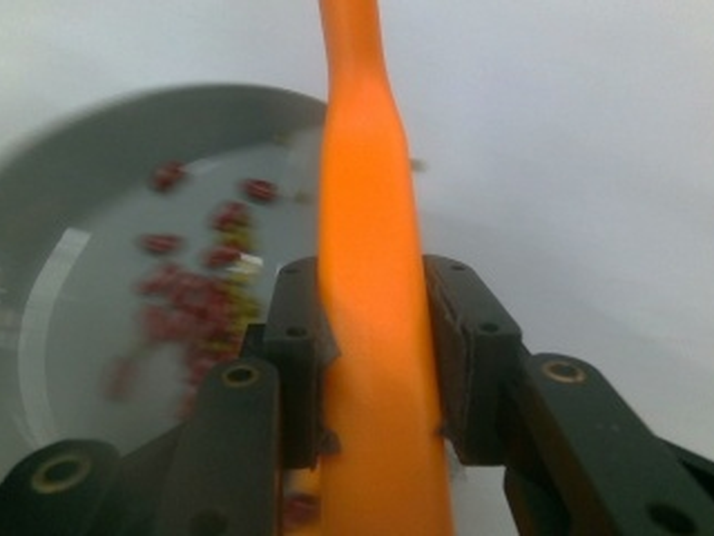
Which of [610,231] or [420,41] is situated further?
[420,41]

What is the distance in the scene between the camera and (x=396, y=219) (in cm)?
10.0

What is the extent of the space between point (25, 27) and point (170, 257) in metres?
0.233

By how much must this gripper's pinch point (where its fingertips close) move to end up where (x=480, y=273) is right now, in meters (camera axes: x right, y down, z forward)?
(0.041, -0.004, 0.060)

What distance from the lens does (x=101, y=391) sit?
16.7cm

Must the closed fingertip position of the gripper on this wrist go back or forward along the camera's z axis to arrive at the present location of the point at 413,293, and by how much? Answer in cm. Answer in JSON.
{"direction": "back", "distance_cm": 2.0}

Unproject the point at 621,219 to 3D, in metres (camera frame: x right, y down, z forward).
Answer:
(0.093, -0.017, 0.176)

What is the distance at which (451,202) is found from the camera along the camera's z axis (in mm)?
189

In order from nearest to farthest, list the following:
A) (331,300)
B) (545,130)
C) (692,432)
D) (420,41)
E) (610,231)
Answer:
(331,300) → (692,432) → (610,231) → (545,130) → (420,41)

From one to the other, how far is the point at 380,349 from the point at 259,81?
0.193 metres

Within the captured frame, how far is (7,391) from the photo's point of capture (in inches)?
6.70

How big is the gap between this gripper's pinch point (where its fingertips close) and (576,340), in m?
0.082

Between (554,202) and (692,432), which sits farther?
(554,202)

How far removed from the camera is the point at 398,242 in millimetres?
97

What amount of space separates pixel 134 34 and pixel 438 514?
0.302 m

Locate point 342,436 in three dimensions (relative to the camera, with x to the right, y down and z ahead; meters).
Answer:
(-0.003, 0.028, 0.082)

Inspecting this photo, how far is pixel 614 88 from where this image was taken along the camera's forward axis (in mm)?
208

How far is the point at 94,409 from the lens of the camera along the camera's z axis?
0.537 feet

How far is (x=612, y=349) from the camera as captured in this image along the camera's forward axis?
15.4 centimetres

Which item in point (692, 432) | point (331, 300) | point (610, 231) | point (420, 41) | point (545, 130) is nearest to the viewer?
point (331, 300)

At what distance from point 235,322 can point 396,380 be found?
10.2cm

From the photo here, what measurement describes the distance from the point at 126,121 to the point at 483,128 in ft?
0.512

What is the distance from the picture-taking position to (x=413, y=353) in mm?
87

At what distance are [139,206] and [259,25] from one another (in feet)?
0.416

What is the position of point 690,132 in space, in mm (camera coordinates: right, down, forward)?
(127, -52, 192)

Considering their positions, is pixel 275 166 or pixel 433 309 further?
pixel 275 166

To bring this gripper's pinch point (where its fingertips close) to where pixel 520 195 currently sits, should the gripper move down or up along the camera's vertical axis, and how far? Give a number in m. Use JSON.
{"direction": "up", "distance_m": 0.034}
